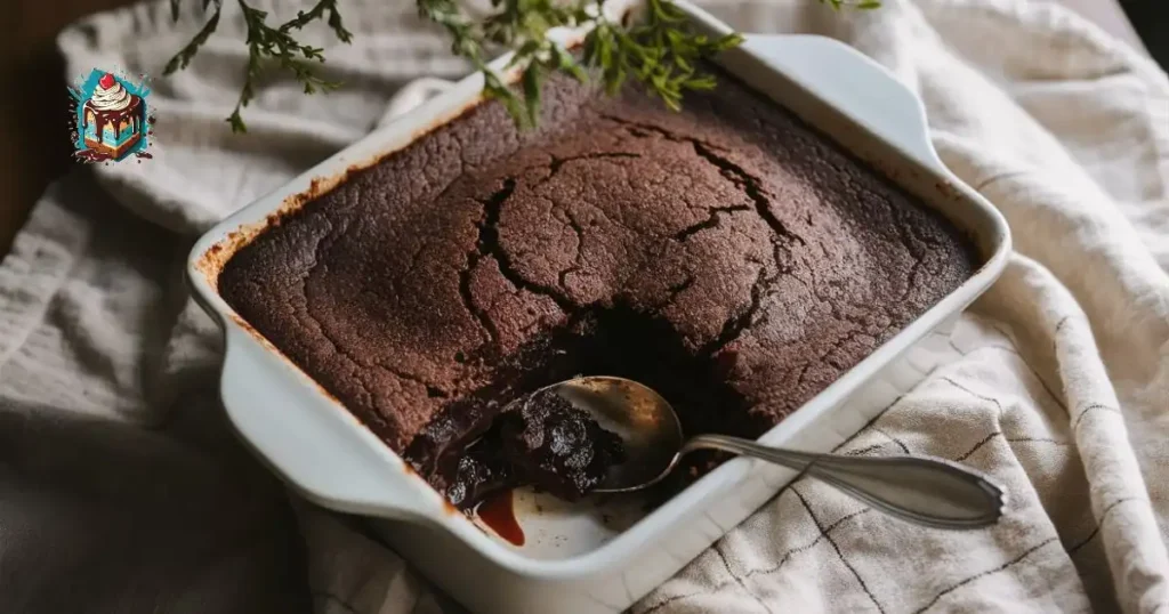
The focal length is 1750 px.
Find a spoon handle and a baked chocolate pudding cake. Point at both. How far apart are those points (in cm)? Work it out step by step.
Spoon handle: at (888, 482), depth ≈ 60.5 cm
Baked chocolate pudding cake: at (593, 279), depth ≈ 67.6 cm
Difference across the image ≈ 12.4 cm
Depth difference = 67.6 − 60.5 = 7.1 cm
Straight-line distance = √(difference across the image² + depth difference²) = √(12.4² + 7.1²) = 14.3 cm
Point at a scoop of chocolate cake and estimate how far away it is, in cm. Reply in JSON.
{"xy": [557, 445], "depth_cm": 65.8}
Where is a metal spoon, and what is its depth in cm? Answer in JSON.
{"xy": [848, 475], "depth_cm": 61.1}
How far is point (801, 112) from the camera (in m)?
0.741
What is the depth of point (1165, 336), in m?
0.708
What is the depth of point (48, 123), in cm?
79.0
